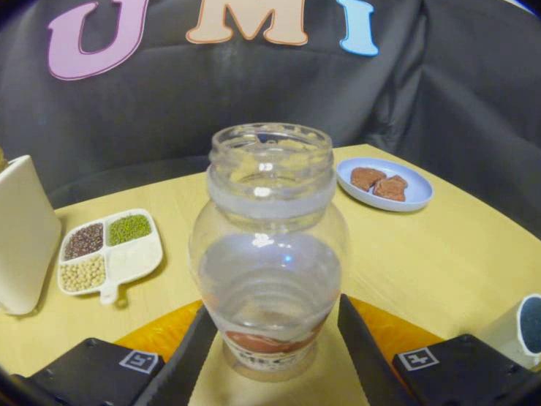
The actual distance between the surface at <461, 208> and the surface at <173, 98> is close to 72.3 centimetres.
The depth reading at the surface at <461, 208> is 42.3 centimetres.
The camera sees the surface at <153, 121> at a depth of 47.9 centimetres.
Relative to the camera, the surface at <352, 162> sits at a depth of 52.4 centimetres.
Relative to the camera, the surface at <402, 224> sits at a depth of 36.6 centimetres.
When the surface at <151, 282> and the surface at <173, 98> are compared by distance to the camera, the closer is the surface at <151, 282>.
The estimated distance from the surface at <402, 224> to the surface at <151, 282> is 38.8 centimetres.
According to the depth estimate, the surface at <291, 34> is 48.8 centimetres from the camera.
